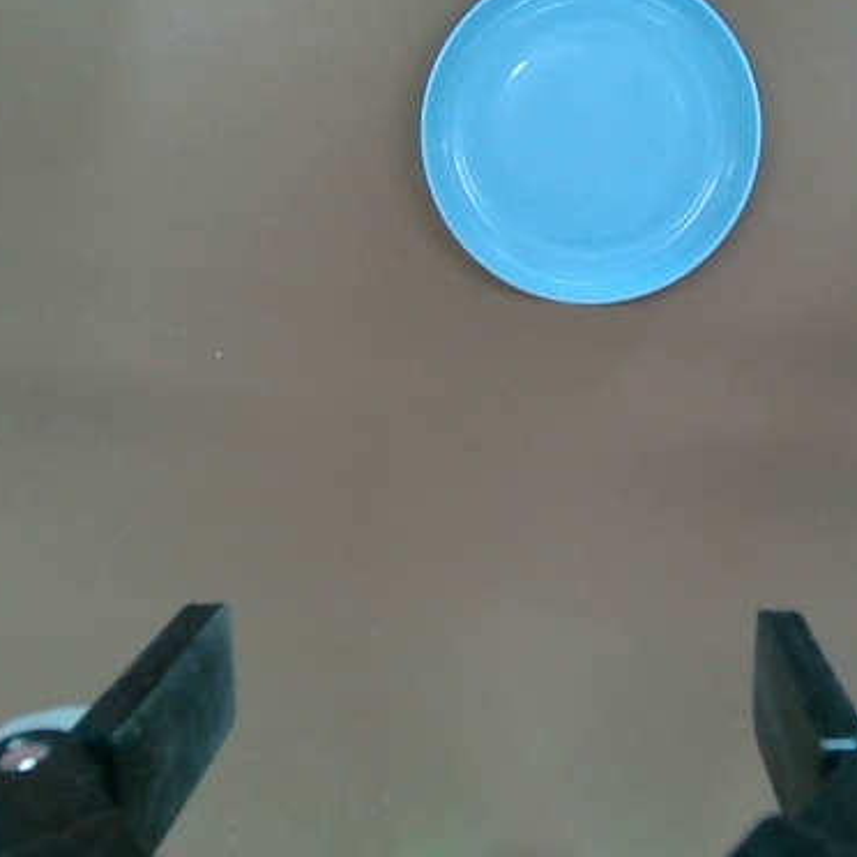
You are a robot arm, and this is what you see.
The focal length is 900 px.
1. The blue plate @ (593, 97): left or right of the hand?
Right
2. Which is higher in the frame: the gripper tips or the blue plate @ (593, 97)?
The blue plate @ (593, 97)
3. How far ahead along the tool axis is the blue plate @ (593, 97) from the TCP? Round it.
39 centimetres
